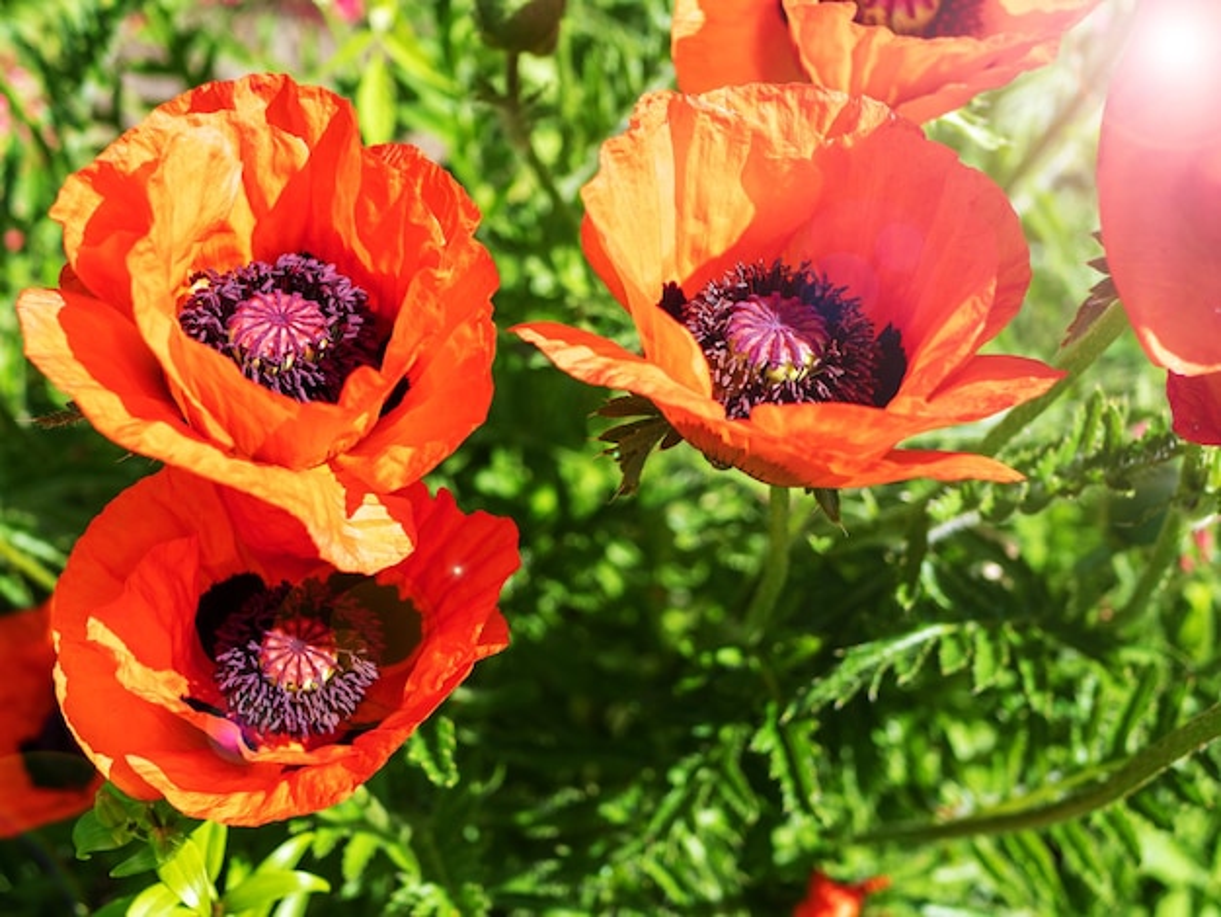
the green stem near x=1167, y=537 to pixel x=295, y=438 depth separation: 0.141 m
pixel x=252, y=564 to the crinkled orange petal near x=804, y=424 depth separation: 0.080 m
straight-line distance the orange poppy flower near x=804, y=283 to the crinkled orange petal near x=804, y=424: 0.085 m
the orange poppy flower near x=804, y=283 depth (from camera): 0.486 m
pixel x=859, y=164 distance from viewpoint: 0.458 m
